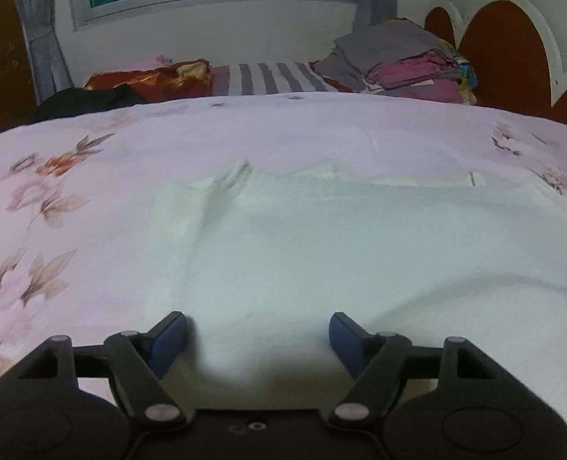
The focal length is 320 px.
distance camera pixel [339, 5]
148.0 cm
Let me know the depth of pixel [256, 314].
16.7 cm
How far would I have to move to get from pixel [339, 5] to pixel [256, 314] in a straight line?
190.0 cm
